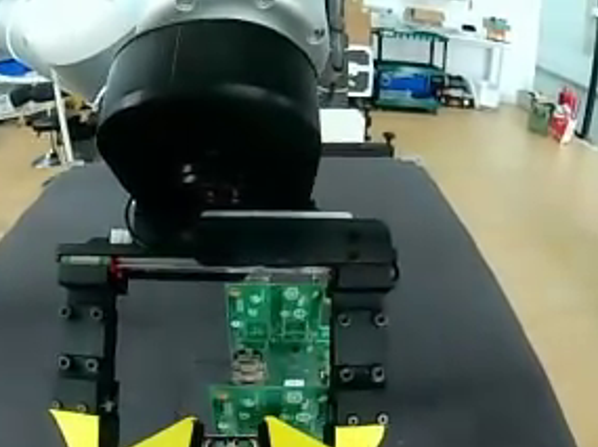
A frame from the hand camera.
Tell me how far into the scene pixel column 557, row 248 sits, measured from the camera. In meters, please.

1.94 m

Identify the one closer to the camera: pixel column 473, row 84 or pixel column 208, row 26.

pixel column 208, row 26

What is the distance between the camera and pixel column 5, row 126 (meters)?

3.91 m

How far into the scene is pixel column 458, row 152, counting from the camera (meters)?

2.97 m

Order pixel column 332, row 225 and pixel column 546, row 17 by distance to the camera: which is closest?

pixel column 332, row 225

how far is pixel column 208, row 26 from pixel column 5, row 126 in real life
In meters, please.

4.99 m

